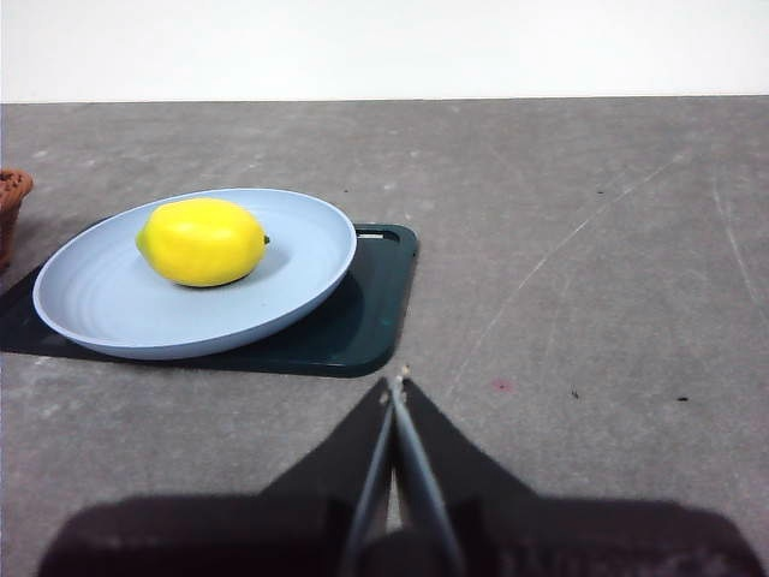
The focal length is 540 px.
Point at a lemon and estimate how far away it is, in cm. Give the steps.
Pixel: (196, 241)
Edges: (139, 250), (264, 234)
Size in pixels = √((264 − 139)² + (250 − 234)²) = 126 px
Physical size ≈ 7.6 cm
Distance = focal length × physical size / size in pixels = 540 × 7.6 / 126 = 32.6 cm
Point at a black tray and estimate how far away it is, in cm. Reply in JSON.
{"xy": [349, 337], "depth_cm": 31.8}
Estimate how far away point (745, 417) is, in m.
0.263
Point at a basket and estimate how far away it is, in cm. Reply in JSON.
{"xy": [15, 180], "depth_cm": 39.0}
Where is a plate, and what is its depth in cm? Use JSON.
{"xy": [97, 293], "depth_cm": 35.1}
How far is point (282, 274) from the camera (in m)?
0.367
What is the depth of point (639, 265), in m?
0.374
